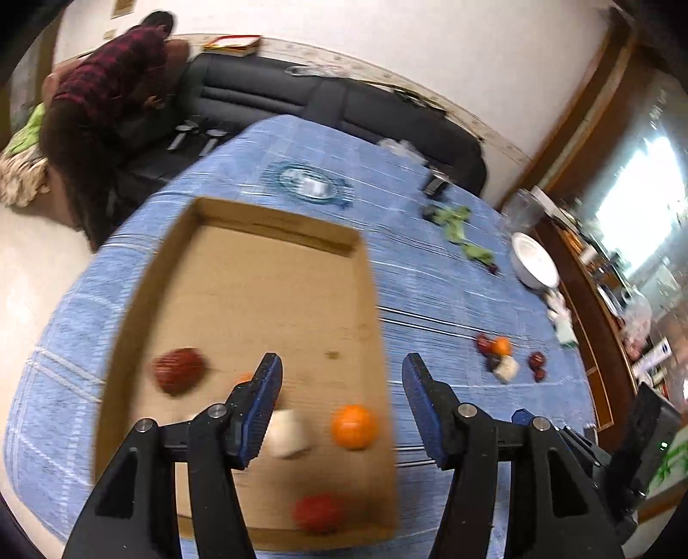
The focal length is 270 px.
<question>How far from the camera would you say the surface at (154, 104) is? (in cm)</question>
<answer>~85.9 centimetres</answer>
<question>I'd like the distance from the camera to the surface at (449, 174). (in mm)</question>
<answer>~1257 millimetres</answer>
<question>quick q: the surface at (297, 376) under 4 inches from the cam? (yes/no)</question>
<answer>no</answer>
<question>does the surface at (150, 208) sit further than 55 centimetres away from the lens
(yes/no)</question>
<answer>no</answer>
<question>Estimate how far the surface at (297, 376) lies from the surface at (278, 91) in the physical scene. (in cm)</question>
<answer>~137.4 centimetres</answer>
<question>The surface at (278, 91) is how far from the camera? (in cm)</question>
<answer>~102.6 centimetres</answer>
